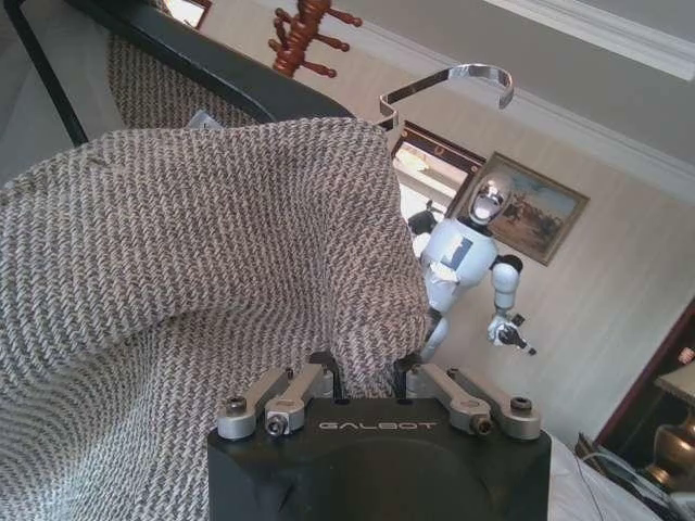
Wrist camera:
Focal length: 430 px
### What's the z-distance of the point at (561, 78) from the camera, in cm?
Approximately 287.1 centimetres.

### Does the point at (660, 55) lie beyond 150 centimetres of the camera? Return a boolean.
True

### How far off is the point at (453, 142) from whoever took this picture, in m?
Approximately 3.503 metres.

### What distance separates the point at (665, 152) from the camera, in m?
Approximately 3.064 metres.

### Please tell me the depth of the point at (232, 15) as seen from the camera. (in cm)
Approximately 408.3 centimetres.

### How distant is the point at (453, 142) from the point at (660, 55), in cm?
Approximately 147.3 centimetres.

